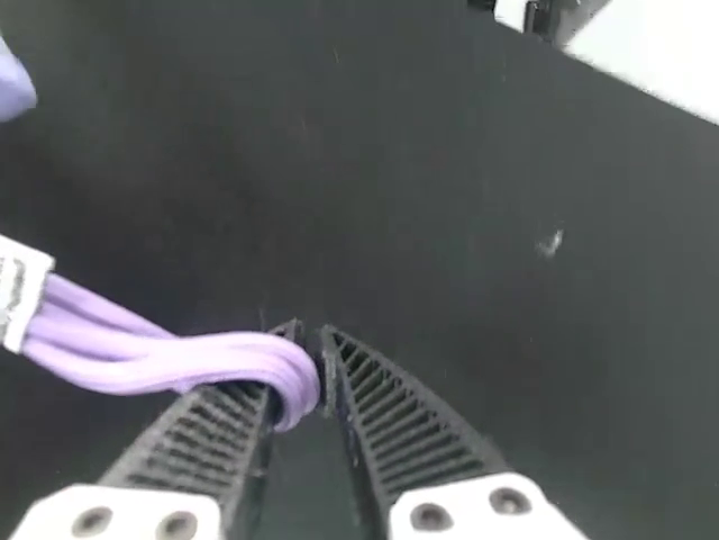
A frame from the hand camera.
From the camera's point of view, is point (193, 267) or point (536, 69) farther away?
point (536, 69)
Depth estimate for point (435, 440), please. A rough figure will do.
approximately 9 centimeters
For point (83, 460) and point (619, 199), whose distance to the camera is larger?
point (619, 199)
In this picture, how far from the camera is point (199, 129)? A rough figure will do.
approximately 32 centimeters
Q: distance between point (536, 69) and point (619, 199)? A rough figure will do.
approximately 12 centimeters
